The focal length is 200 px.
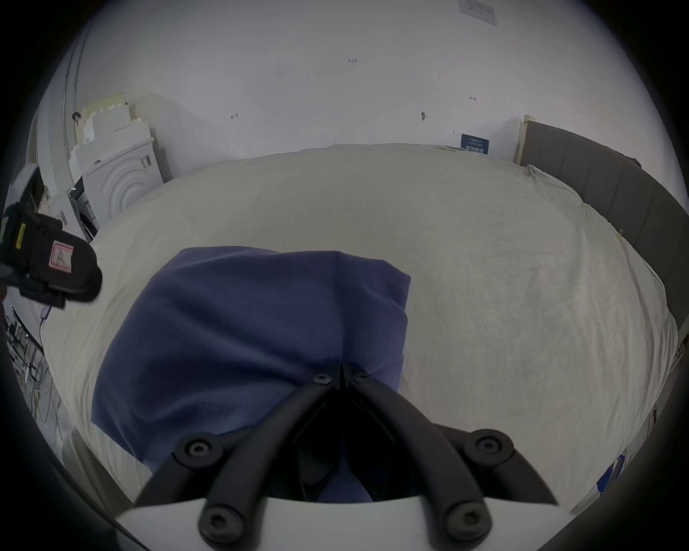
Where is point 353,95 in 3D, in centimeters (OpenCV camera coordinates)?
(4.0, -85.3, 72.0)

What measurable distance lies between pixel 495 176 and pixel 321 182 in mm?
521

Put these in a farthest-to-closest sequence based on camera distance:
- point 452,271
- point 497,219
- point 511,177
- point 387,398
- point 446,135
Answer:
1. point 446,135
2. point 511,177
3. point 497,219
4. point 452,271
5. point 387,398

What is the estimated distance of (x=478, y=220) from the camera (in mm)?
265

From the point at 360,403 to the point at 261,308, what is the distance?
3.03 inches

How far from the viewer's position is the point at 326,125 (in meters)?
0.831

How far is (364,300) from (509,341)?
13.7 centimetres

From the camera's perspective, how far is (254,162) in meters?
0.697

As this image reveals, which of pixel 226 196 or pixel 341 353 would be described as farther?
pixel 226 196

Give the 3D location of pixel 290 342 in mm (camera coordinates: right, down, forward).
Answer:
(-32, 39, 112)

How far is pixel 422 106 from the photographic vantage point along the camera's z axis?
71.9cm

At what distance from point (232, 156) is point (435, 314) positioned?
128.5 cm

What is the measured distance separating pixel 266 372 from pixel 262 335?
0.073ft

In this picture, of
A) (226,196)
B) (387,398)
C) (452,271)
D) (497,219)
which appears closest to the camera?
(387,398)

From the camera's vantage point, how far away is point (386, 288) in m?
0.119

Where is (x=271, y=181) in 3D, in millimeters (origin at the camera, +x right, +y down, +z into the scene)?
(-168, -217, 418)

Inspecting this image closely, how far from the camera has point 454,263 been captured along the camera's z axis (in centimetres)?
19.9

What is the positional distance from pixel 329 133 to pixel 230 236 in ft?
2.946

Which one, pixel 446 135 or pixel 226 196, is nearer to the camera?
pixel 226 196

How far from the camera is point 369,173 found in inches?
16.53

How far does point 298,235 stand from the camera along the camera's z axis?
0.797 ft

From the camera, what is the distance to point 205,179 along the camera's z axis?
0.587 metres
